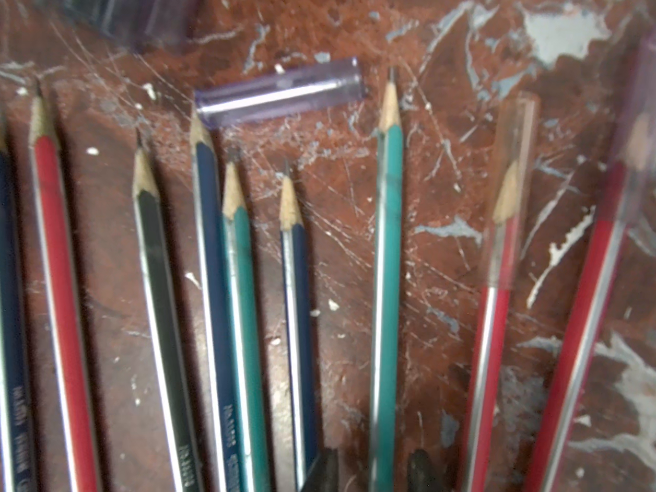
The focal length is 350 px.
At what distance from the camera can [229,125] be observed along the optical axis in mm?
107

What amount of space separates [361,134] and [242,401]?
8.0cm

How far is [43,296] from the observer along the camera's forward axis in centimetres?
12.7

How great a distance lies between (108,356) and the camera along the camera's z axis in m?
0.12

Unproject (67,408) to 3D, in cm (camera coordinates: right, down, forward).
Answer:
(-7.8, 4.6, 11.6)

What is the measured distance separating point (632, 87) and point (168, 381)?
147mm

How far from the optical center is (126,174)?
0.12 m

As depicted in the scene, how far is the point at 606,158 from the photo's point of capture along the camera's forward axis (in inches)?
3.44

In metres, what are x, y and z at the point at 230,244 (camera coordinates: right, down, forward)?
(-0.027, 0.000, 0.105)

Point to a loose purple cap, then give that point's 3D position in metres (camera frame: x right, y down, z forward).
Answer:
[278,92], at (-0.013, -0.038, 0.100)

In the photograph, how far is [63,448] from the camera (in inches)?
4.89

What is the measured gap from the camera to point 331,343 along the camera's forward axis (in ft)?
0.34

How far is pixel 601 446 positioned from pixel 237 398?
0.10 meters

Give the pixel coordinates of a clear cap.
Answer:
(513, 191)

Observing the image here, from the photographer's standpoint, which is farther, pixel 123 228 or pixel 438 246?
pixel 123 228

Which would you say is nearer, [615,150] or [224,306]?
[615,150]

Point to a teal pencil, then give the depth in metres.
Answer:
(385, 282), 0.097 metres

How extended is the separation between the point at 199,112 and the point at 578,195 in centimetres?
10.7

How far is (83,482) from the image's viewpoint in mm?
115
